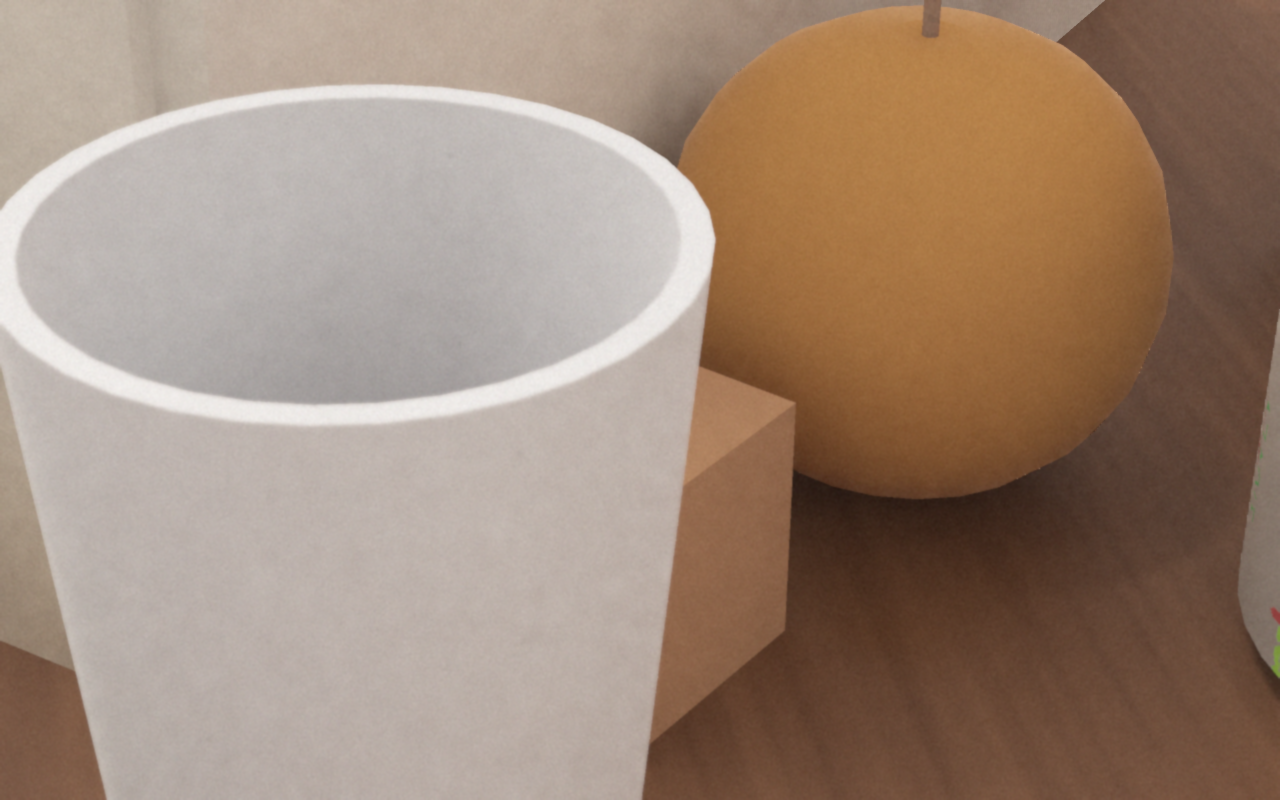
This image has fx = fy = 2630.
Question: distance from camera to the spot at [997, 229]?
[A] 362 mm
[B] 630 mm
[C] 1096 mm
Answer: A

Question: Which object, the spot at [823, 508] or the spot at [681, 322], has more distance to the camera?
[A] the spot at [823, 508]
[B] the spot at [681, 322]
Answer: A

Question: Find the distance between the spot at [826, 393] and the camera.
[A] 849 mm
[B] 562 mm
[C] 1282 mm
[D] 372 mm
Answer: D

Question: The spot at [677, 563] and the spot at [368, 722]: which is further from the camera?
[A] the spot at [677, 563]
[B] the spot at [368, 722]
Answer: A

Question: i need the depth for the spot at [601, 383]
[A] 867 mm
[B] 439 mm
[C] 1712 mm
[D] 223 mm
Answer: D

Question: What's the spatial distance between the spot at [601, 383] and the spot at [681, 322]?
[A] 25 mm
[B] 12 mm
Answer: B

